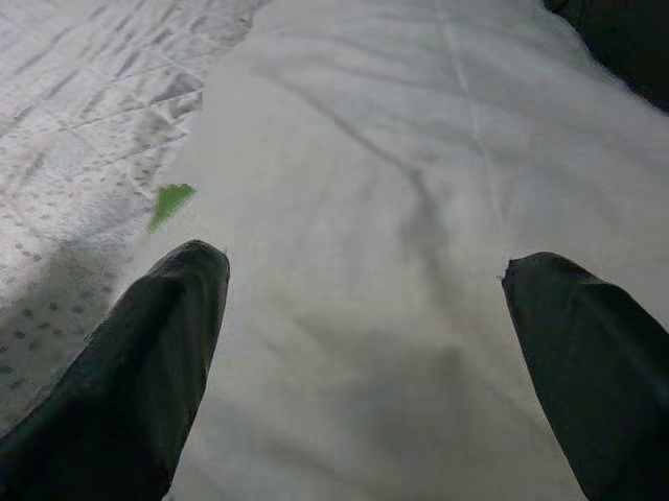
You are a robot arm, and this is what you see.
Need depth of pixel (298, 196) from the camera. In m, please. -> 0.181 meters
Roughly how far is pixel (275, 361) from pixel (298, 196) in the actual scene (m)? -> 0.069 meters
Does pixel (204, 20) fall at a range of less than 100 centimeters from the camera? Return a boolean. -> true
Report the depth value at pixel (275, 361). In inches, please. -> 5.9 inches
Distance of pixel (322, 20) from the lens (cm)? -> 28.7 centimeters
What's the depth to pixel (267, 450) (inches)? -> 5.9 inches
